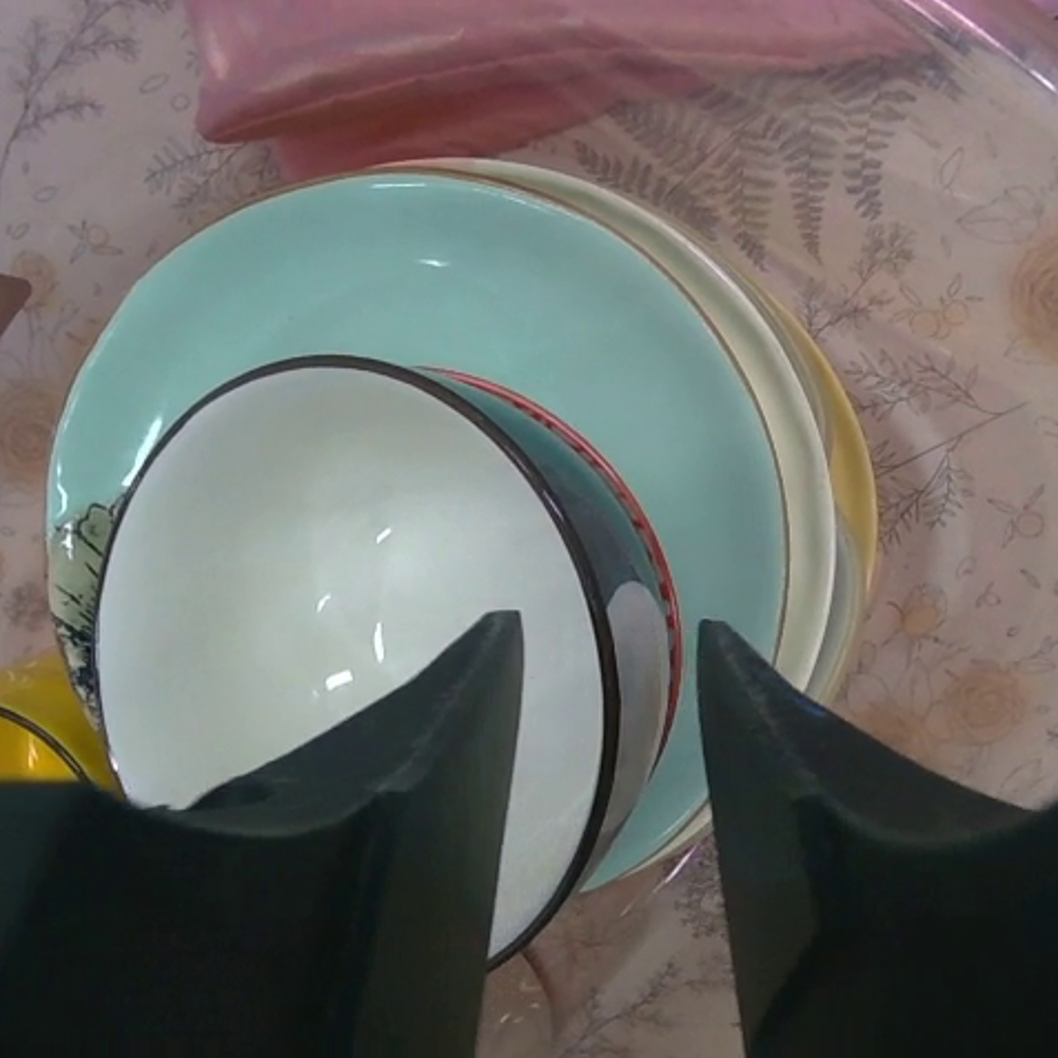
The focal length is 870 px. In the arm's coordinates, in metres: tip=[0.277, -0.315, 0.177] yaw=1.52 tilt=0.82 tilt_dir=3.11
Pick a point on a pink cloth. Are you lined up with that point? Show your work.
Pink cloth: pixel (349, 76)
Where the gripper would land if lowered vertically: (606, 638)
Gap right in the image ≈ -0.077 m
Gap up in the image ≈ 0.141 m
Image right, in the arm's axes = (cos(yaw), sin(yaw)) = (cos(1.52), sin(1.52)) = (0.051, 0.999)
Image up, in the arm's axes = (-sin(yaw), cos(yaw)) = (-0.999, 0.051)
Move = gap right · image right + gap up · image up = -0.077 · (0.051, 0.999) + 0.141 · (-0.999, 0.051) = (-0.145, -0.070) m
Goal = tip + move = (0.277, -0.315) + (-0.145, -0.070) = (0.132, -0.385) m
Length of the move = √((-0.145)² + (-0.070)²) = 0.161 m
Lined up (within 0.02 m)? 0.161 ≥ 0.02, so no
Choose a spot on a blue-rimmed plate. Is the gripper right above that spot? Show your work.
Blue-rimmed plate: pixel (482, 280)
Where the gripper would land if lowered vertically: (606, 638)
Gap right in the image ≈ -0.035 m
Gap up in the image ≈ 0.077 m
Image right, in the arm's axes = (cos(yaw), sin(yaw)) = (cos(1.52), sin(1.52)) = (0.051, 0.999)
Image up, in the arm's axes = (-sin(yaw), cos(yaw)) = (-0.999, 0.051)
Move = gap right · image right + gap up · image up = -0.035 · (0.051, 0.999) + 0.077 · (-0.999, 0.051) = (-0.079, -0.031) m
Goal = tip + move = (0.277, -0.315) + (-0.079, -0.031) = (0.198, -0.346) m
Length of the move = √((-0.079)² + (-0.031)²) = 0.085 m
Lined up (within 0.02 m)? 0.085 ≥ 0.02, so no
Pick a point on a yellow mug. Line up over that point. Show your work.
Yellow mug: pixel (7, 724)
Where the gripper would land if lowered vertically: (606, 638)
Gap right in the image ≈ -0.171 m
Gap up in the image ≈ -0.042 m
Image right, in the arm's axes = (cos(yaw), sin(yaw)) = (cos(1.52), sin(1.52)) = (0.051, 0.999)
Image up, in the arm's axes = (-sin(yaw), cos(yaw)) = (-0.999, 0.051)
Move = gap right · image right + gap up · image up = -0.171 · (0.051, 0.999) + (-0.042) · (-0.999, 0.051) = (0.033, -0.173) m
Goal = tip + move = (0.277, -0.315) + (0.033, -0.173) = (0.310, -0.488) m
Length of the move = √(0.033² + (-0.173)²) = 0.176 m
Lined up before the move (within 0.02 m)? 0.176 ≥ 0.02, so no
